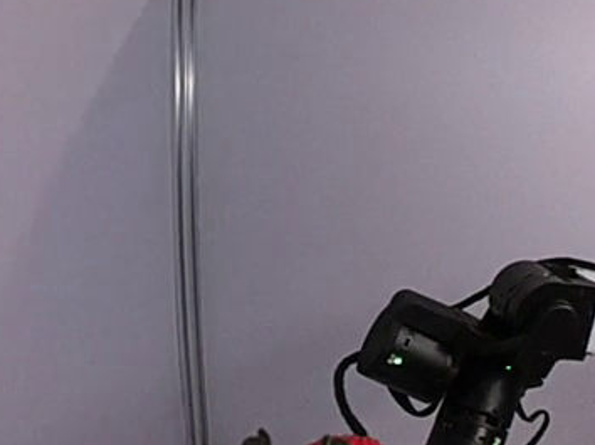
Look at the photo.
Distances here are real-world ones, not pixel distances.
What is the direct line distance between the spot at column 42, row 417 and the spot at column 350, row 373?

44.1 centimeters

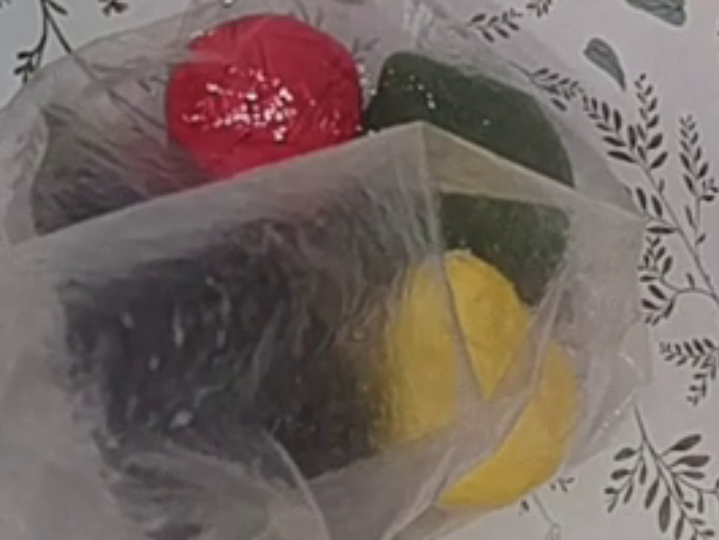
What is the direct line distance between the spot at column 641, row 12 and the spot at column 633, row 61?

2.2 centimeters

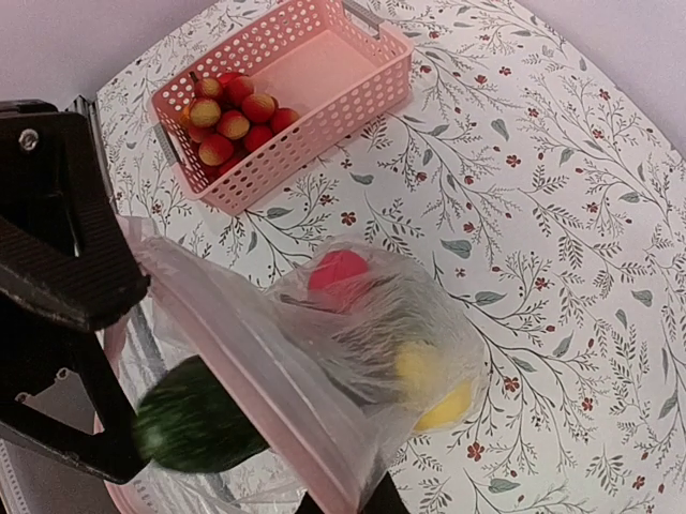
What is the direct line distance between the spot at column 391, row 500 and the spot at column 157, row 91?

51.4 centimeters

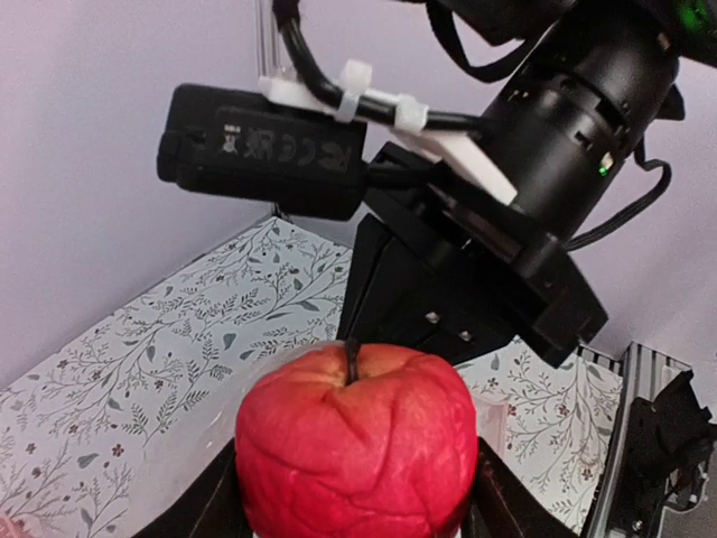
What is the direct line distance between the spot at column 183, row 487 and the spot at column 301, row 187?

39.6 centimeters

